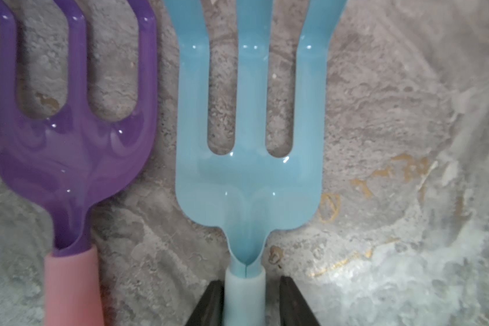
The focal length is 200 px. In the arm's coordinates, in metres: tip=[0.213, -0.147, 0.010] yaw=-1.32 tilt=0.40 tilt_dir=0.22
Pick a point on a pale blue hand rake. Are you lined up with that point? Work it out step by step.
Pale blue hand rake: pixel (247, 192)
Spot straight below the gripper: (251, 286)
Error right in the image ≈ -0.001 m
Error up in the image ≈ 0.043 m
Image right, in the arm's axes = (cos(yaw), sin(yaw)) = (cos(-1.32), sin(-1.32)) = (0.248, -0.969)
Image up, in the arm's axes = (-sin(yaw), cos(yaw)) = (0.969, 0.248)
Move = error right × image right + error up × image up = -0.001 × (0.248, -0.969) + 0.043 × (0.969, 0.248) = (0.041, 0.012) m
New position = tip + move = (0.213, -0.147) + (0.041, 0.012) = (0.254, -0.135) m
Distance to move = √(0.041² + 0.012²) = 0.043 m
Lined up (within 0.02 m)? 0.043 ≥ 0.02, so no
